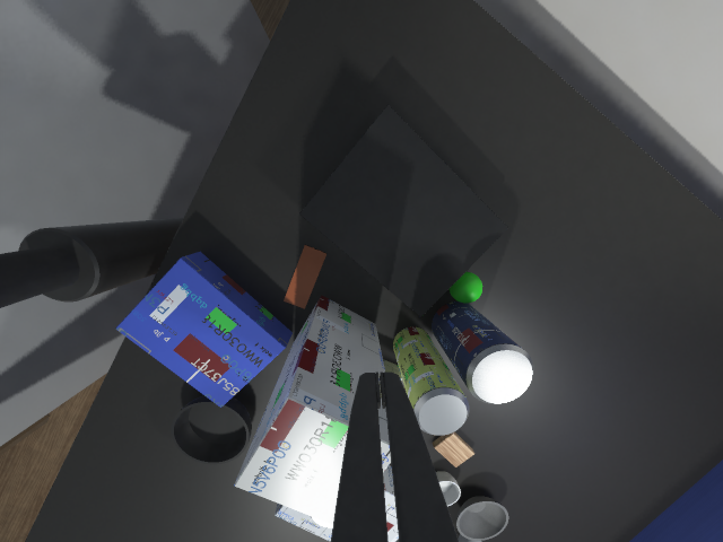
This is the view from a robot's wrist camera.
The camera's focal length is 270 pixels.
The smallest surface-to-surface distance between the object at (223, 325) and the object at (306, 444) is 0.8 centimeters.
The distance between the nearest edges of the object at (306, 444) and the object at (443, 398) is 3.2 centimeters.
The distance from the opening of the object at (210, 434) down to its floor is 2.4 centimeters.
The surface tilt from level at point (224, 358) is 0 deg.
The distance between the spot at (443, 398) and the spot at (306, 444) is 12.9 centimeters.
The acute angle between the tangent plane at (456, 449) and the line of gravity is 90 deg.
